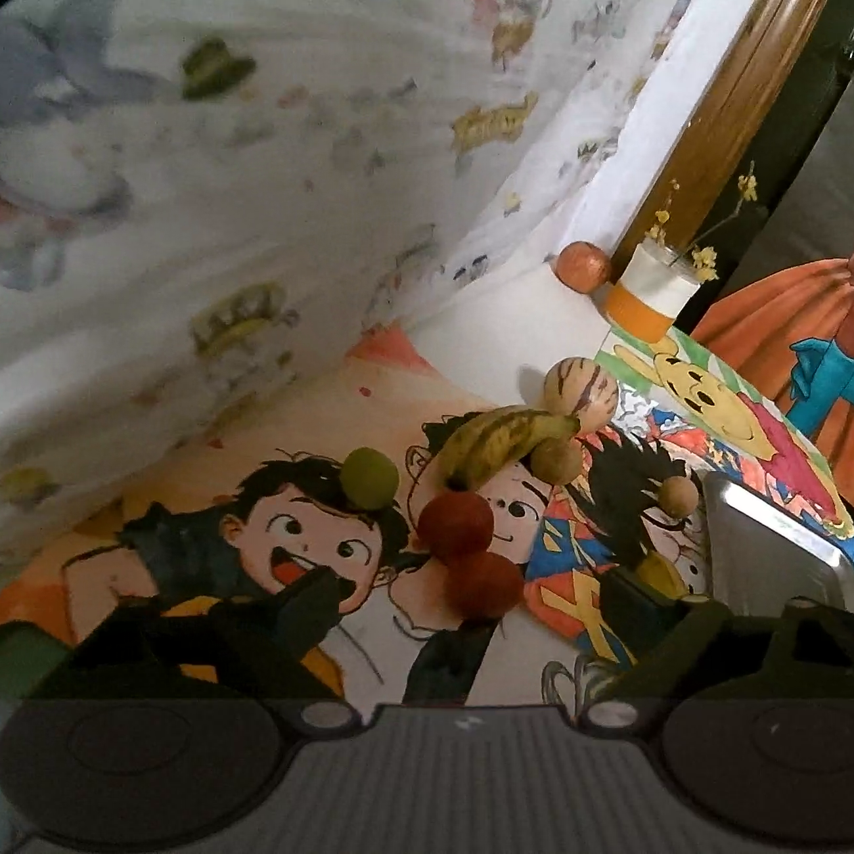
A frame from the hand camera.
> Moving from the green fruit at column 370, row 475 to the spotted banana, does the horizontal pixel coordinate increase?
Yes
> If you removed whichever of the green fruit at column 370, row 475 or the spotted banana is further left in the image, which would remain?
The spotted banana
